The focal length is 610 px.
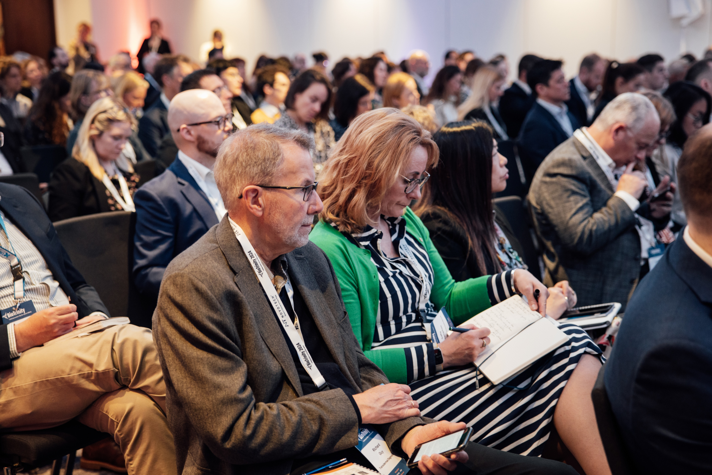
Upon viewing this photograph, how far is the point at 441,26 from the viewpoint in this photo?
1305cm

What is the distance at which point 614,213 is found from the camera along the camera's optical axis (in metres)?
2.87

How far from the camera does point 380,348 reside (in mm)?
1873

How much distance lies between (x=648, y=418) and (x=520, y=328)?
33.3 inches

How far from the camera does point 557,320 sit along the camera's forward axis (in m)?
2.21

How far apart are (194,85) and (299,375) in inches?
110

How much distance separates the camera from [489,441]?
1804mm

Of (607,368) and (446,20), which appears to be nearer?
(607,368)

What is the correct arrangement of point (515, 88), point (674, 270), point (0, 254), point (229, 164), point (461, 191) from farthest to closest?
point (515, 88)
point (461, 191)
point (0, 254)
point (229, 164)
point (674, 270)

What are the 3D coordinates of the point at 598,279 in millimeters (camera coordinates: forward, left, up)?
(2982, -1193, -206)

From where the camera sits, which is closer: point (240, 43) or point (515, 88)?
point (515, 88)

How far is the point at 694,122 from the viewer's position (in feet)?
13.3

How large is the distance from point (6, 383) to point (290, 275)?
880mm

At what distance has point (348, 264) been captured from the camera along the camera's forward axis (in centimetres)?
189

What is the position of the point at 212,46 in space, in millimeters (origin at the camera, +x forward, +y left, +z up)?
(13945, 3288, 4385)

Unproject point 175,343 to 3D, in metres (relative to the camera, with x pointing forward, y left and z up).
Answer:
(1.33, 0.40, -0.23)

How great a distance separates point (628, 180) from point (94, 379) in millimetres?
2490

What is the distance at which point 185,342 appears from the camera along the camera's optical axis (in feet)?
4.36

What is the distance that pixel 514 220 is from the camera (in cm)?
296

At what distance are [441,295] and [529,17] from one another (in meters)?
11.3

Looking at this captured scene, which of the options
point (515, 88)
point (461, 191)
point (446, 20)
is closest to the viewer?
point (461, 191)

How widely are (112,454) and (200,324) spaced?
4.40ft

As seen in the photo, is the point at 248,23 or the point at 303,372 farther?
the point at 248,23
